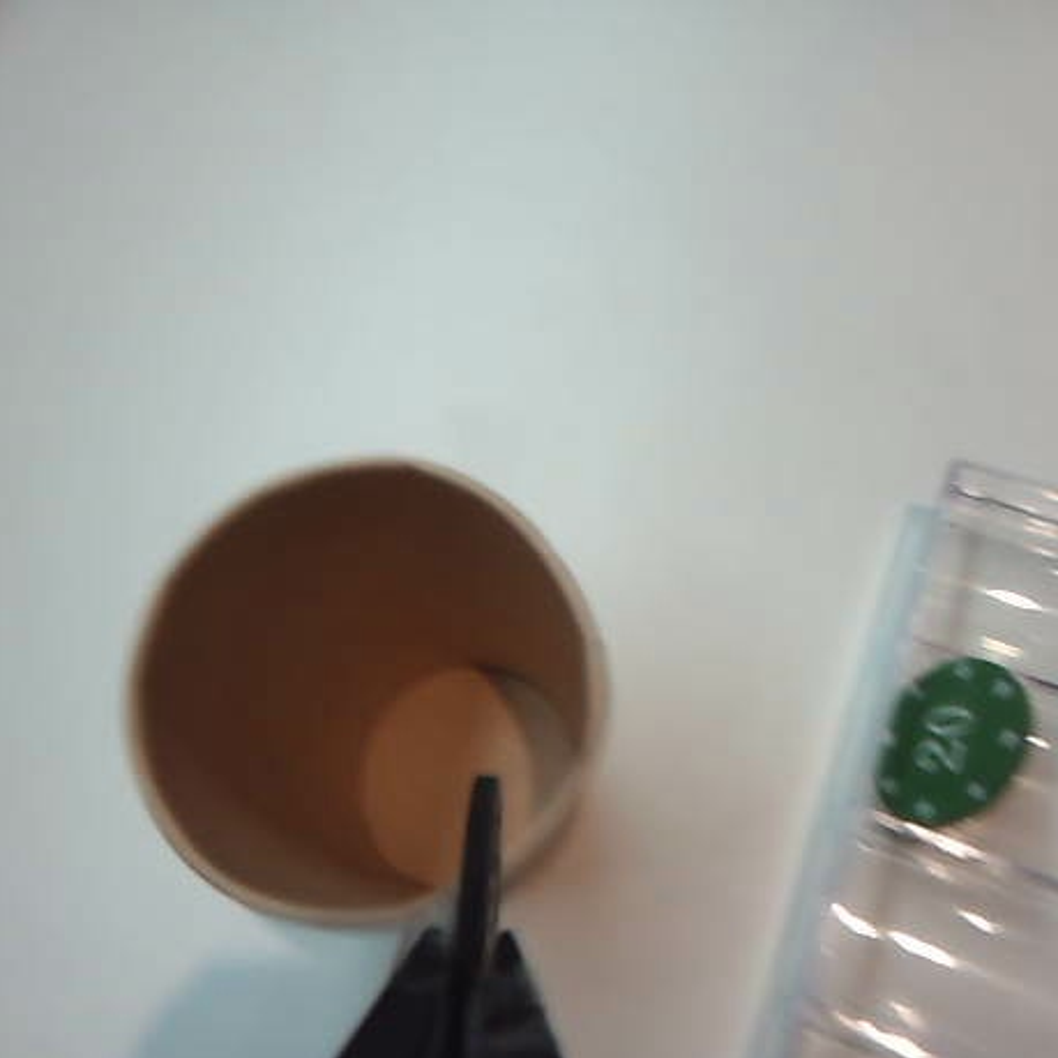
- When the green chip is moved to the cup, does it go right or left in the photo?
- Left.
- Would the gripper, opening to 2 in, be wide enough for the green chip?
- Yes.
